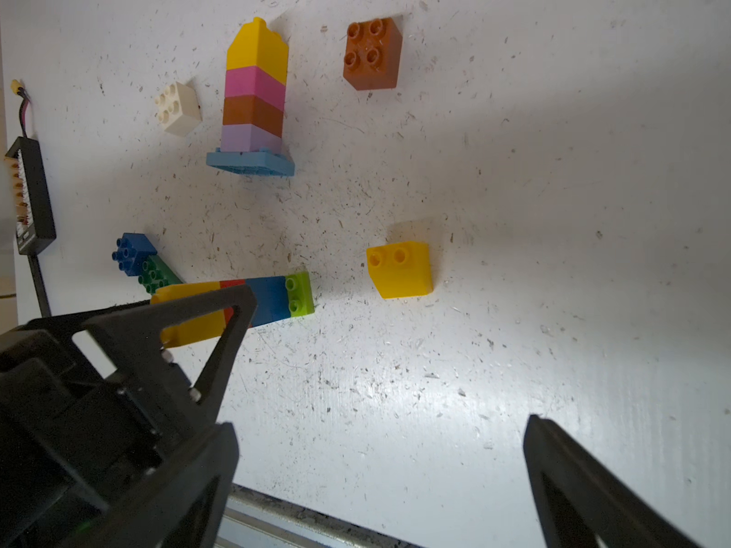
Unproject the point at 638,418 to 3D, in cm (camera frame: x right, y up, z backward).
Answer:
(14.4, -7.1, -15.8)

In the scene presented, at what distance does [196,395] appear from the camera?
160 mm

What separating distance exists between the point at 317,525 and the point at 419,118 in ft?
0.99

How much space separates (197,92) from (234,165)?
0.417 feet

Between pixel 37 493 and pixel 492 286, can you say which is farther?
pixel 492 286

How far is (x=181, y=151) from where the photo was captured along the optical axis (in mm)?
312

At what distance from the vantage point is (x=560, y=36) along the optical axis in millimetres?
166

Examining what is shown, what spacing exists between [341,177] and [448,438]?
186 mm

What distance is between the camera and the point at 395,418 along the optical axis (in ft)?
0.72

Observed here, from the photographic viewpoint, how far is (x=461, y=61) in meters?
0.19

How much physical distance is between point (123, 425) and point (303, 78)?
23.8cm

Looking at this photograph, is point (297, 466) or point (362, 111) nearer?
point (362, 111)

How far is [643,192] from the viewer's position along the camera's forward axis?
15.3cm

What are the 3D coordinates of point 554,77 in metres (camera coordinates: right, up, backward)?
(0.107, 0.104, -0.168)

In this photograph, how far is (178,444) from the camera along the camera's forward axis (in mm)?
144

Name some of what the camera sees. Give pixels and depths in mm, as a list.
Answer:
- loose yellow sloped brick [398, 270]: 182 mm

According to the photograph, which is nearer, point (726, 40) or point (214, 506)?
point (214, 506)

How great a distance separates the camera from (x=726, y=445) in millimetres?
144
